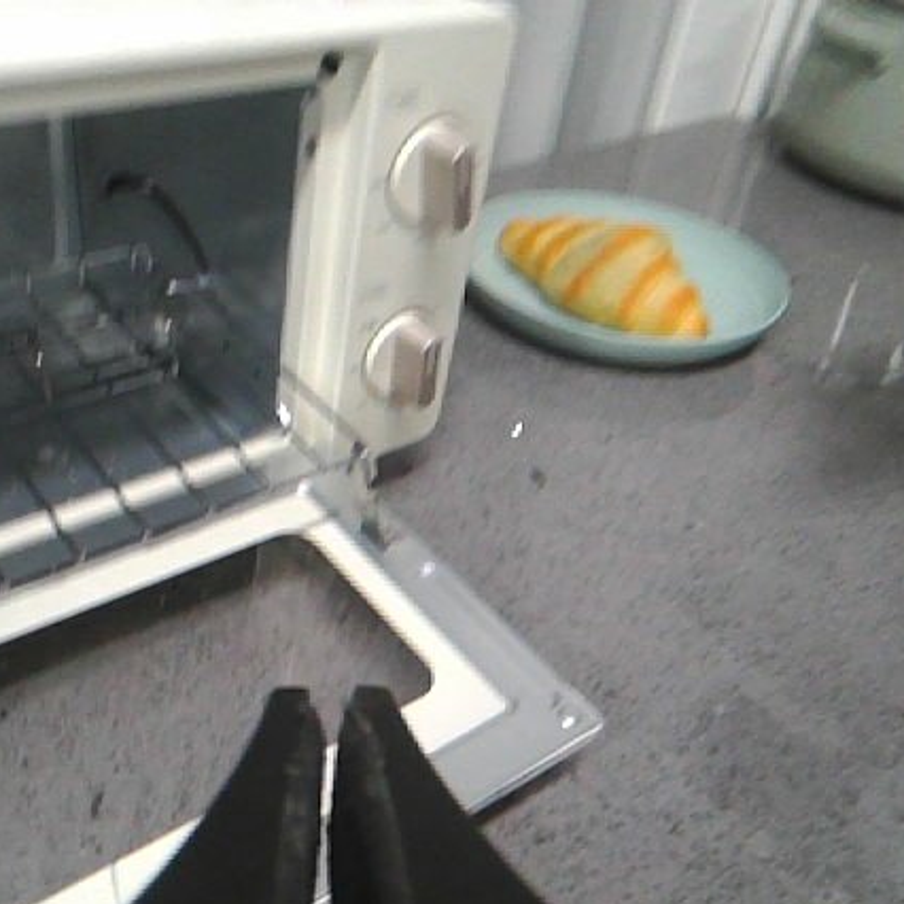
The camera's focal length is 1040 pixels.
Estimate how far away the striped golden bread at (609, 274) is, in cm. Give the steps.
Physical size ≈ 11.2 cm
Edges: (511, 264), (693, 284)
Size in the image = √((693 - 511)² + (284 - 264)²) = 183 px
Distance = focal length × physical size / size in the image = 1040 × 11.2 / 183 = 63.7 cm
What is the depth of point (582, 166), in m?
0.819
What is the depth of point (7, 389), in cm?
45.4
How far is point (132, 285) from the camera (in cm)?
48.8
